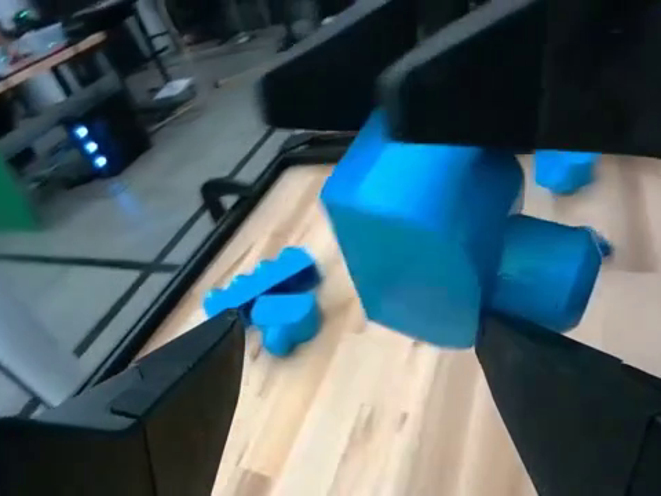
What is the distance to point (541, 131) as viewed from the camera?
97 mm

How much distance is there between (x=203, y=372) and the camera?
78 mm

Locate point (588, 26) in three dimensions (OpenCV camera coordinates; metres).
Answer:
(0.053, -0.045, 0.092)

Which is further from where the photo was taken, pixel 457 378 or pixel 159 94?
pixel 159 94

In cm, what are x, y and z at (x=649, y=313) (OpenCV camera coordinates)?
(27.1, 5.6, 38.2)

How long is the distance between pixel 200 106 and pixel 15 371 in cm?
358.0

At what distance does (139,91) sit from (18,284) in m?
2.360

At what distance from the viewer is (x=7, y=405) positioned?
1.757 metres

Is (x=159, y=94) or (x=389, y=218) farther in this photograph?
(x=159, y=94)

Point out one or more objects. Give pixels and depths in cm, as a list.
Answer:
- block (427, 241): 9.5 cm

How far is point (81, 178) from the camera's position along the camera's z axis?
3403 millimetres

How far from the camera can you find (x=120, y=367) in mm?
479

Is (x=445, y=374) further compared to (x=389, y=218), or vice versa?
(x=445, y=374)

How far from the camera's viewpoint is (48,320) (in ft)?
7.029

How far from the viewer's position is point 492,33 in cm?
8.4

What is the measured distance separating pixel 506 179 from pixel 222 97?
4738 mm

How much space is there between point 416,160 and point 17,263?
10.956ft

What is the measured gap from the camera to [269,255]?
601 millimetres
